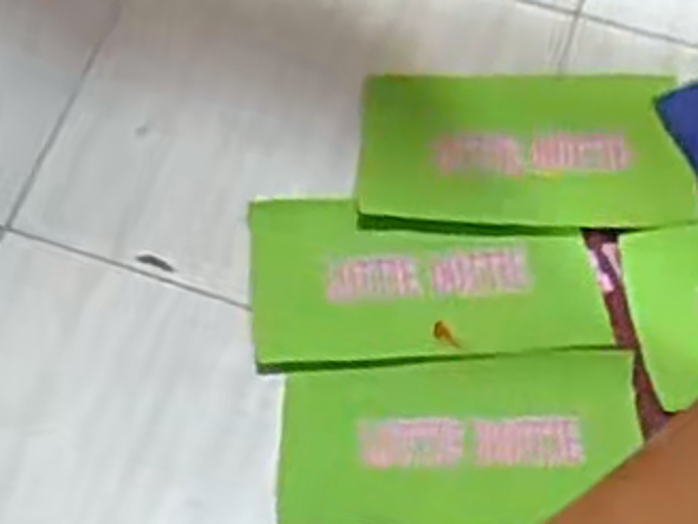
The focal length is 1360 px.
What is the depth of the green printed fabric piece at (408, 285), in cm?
114.2
